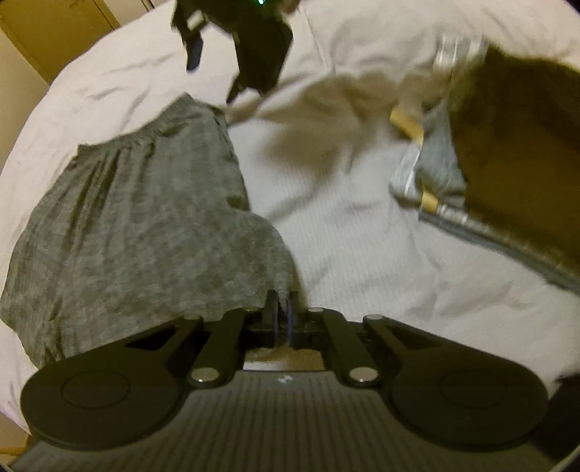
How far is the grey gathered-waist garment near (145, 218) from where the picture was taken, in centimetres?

24.1 cm.

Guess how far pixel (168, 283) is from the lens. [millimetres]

200 mm.

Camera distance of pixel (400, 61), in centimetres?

26.1 cm.

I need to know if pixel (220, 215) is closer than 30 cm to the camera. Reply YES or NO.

YES.

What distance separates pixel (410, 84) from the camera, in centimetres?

24.3 cm.

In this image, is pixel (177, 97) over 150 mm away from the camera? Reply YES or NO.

YES.

